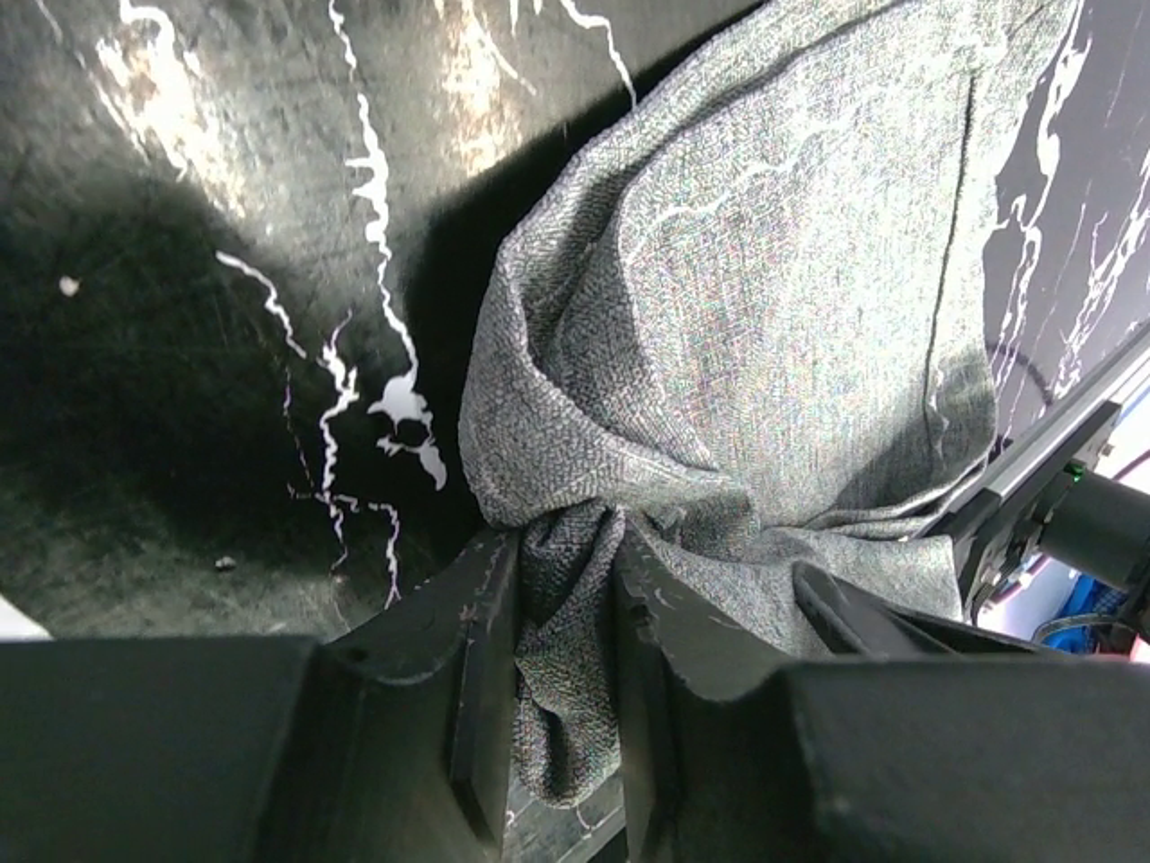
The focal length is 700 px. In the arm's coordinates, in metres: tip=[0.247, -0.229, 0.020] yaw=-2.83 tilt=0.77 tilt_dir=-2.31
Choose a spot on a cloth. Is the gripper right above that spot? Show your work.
Cloth: pixel (755, 324)
Spot straight below the gripper: (536, 504)
Offset right in the picture ~ 0.068 m
Offset up in the picture ~ 0.028 m
Picture right, in the arm's axes = (cos(yaw), sin(yaw)) = (cos(-2.83), sin(-2.83)) = (-0.952, -0.307)
Picture up, in the arm's axes = (-sin(yaw), cos(yaw)) = (0.307, -0.952)
Move = offset right * picture right + offset up * picture up = 0.068 * (-0.952, -0.307) + 0.028 * (0.307, -0.952) = (-0.056, -0.048) m
New position = tip + move = (0.247, -0.229) + (-0.056, -0.048) = (0.191, -0.277) m
Distance to move = sqrt((-0.056)**2 + (-0.048)**2) = 0.074 m
Lined up (within 0.02 m)? 0.074 >= 0.02, so no
